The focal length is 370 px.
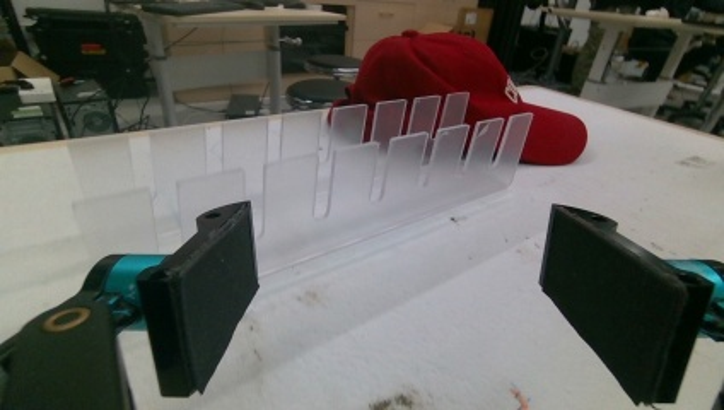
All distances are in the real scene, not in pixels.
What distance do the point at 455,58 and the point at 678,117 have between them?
369.6 centimetres

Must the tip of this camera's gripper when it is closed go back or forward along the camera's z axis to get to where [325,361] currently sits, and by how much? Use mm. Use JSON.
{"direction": "forward", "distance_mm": 53}

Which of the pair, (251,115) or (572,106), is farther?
(251,115)

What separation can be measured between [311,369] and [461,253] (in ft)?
0.41

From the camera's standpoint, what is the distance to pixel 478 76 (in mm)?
369

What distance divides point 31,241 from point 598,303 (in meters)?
0.29

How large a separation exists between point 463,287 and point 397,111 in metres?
0.15

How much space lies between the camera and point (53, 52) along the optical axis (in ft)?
7.03

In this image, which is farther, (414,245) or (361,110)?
(361,110)

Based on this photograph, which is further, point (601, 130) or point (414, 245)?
point (601, 130)

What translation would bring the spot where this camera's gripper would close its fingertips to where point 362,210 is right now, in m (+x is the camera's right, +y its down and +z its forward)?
(-0.009, -0.004, 0.120)

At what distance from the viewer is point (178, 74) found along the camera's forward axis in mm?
1643

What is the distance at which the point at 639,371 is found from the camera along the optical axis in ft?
0.22

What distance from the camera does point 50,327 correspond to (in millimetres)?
59

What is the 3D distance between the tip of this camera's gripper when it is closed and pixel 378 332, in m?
0.09

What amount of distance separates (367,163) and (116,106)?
8.675 feet

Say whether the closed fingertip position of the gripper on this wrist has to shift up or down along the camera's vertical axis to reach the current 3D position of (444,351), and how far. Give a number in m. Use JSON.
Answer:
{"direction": "down", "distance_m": 0.062}

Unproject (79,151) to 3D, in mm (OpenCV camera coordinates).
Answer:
(-143, -27, 186)

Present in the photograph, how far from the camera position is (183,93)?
93.63 inches

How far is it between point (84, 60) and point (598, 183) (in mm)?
2794

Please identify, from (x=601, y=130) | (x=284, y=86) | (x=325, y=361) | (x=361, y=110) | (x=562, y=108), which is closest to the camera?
(x=325, y=361)

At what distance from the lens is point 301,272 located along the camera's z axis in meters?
0.21

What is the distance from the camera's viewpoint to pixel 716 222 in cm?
30.5

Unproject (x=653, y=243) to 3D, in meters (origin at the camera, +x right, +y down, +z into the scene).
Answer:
(0.214, 0.028, 0.270)

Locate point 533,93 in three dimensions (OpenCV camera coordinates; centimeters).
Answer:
(29.9, -19.6, 64.5)

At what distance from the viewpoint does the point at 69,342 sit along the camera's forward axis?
5.5 cm

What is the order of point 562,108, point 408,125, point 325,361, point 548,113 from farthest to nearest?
point 562,108
point 548,113
point 408,125
point 325,361
